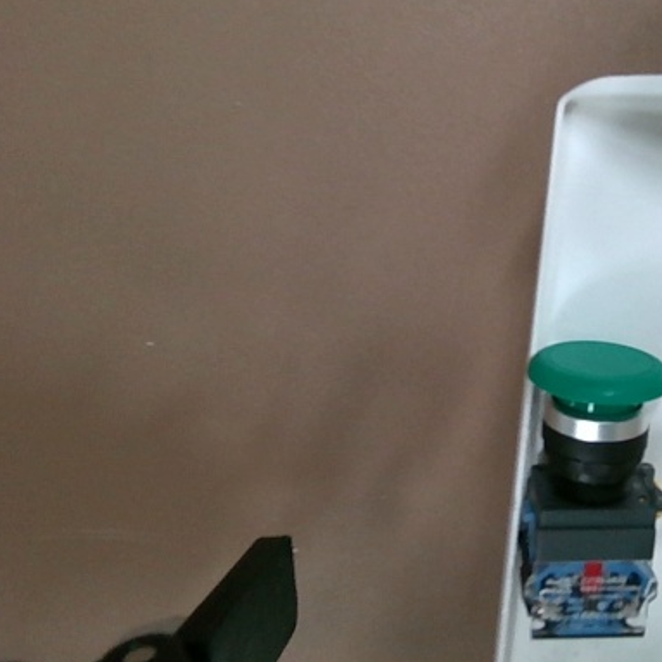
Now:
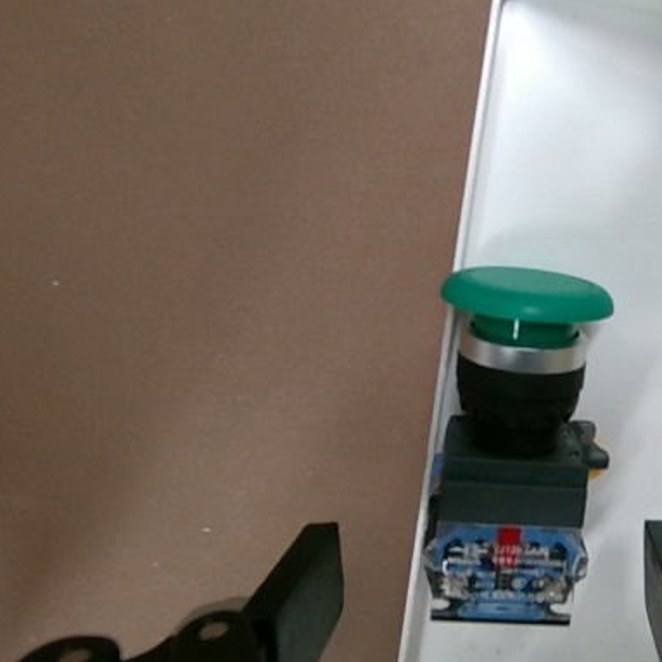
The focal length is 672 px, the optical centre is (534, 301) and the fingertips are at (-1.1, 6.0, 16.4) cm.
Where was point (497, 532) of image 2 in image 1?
[584, 567]
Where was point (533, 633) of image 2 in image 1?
[614, 644]
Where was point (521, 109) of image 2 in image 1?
[583, 203]
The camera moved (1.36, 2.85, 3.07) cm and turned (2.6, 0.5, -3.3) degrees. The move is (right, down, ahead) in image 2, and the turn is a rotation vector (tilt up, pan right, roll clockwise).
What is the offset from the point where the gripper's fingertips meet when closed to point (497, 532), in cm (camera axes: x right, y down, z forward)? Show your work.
Same point in image 1: (584, 567)
Lens distortion: small
Without the rotation = (584, 567) rotated by (-2.6, -0.5, 3.3) degrees = (562, 605)
Shift in y = 605 - 532 = 73 px
Pixels from centre = 605 - 301 = 304 px
Depth = (focal length × move down - pixels from centre × move ahead) / shift = (672 × 2.85 - 304 × 3.07) / 73 = (1915.2 - 933.28) / 73 = 981.92 / 73 = 13.5 cm
Right of the camera = (x - centre x) × depth / focal length = (497 - 534) × 13.5 / 672 = -0.7 cm
Down from the camera = (y - centre y) × depth / focal length = (532 - 301) × 13.5 / 672 = 4.6 cm
From the fingertips = (right, down, depth) - fingertips = (-0.7, 4.6, 13.5) - (-1.1, 6.0, 16.4) = (0.4, -1.4, -2.9) cm
Between the fingers? maybe
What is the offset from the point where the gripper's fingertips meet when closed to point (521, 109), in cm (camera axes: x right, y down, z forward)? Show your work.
Same point in image 1: (583, 203)
Lens distortion: small
Without the rotation = (583, 203) rotated by (-2.6, -0.5, 3.3) degrees = (582, 237)
Shift in y = 237 - 109 = 128 px
Pixels from centre = 237 - 301 = -64 px
Depth = (focal length × move down - pixels from centre × move ahead) / shift = (672 × 2.85 - (-64) × 3.07) / 128 = (1915.2 - (-196.48)) / 128 = 2111.68 / 128 = 16.5 cm
Right of the camera = (x - centre x) × depth / focal length = (521 - 534) × 16.5 / 672 = -0.3 cm
Down from the camera = (y - centre y) × depth / focal length = (109 - 301) × 16.5 / 672 = -4.7 cm
From the fingertips = (right, down, depth) - fingertips = (-0.3, -4.7, 16.5) - (-1.1, 6.0, 16.4) = (0.8, -10.7, 0.1) cm
Between the fingers? no
